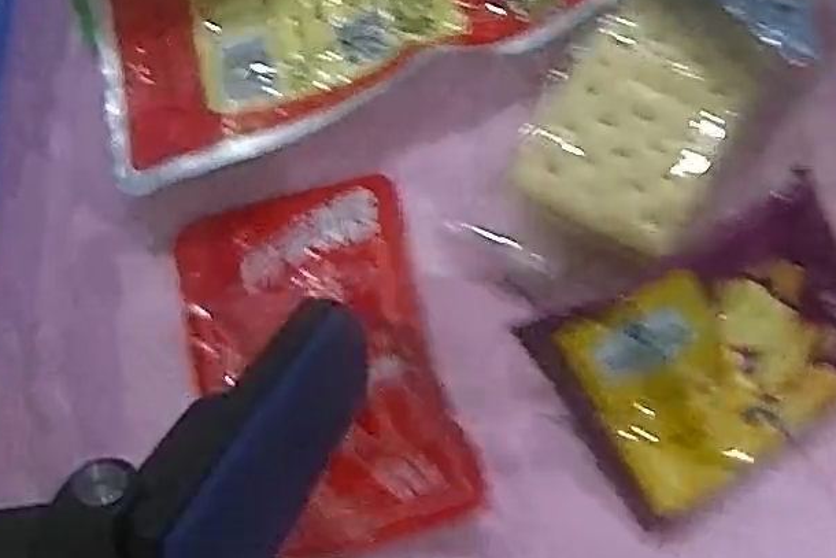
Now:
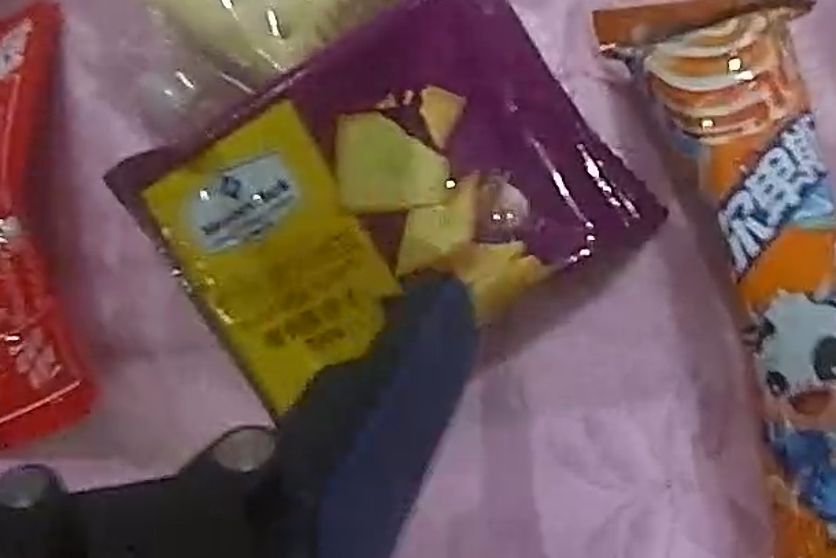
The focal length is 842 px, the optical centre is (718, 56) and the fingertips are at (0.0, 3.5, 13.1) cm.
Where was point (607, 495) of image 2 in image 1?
out of view
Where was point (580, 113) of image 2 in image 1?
out of view
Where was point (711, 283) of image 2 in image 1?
out of view
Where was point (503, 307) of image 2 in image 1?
[819, 414]
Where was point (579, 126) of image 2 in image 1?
out of view
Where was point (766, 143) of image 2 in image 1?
out of view
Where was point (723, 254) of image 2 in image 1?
out of view
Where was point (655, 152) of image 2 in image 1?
out of view
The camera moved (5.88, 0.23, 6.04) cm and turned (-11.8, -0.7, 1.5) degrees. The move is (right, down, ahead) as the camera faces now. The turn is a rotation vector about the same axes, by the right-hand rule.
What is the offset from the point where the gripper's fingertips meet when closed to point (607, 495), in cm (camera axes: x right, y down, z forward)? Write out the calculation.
Match in image 1: out of view, so can't triangulate
Depth ≈ 11.9 cm
Right of the camera ≈ -1.8 cm
Down from the camera ≈ 6.9 cm
Offset = (right, down, depth) - fingertips = (-1.8, 6.9, 11.9) - (0.0, 3.5, 13.1) = (-1.8, 3.4, -1.2) cm
If I closed now, would that point be between the fingertips? no
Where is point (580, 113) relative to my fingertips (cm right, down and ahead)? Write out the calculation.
Match in image 1: out of view, so can't triangulate
Depth ≈ 12.9 cm
Right of the camera = (x - centre x) * depth / focal length = (580 - 718) * 12.9 / 842 = -2.1 cm
Down from the camera = (y - centre y) * depth / focal length = (113 - 56) * 12.9 / 842 = 0.9 cm
Offset = (right, down, depth) - fingertips = (-2.1, 0.9, 12.9) - (0.0, 3.5, 13.1) = (-2.1, -2.6, -0.2) cm
If I closed now, would that point be between the fingertips? no
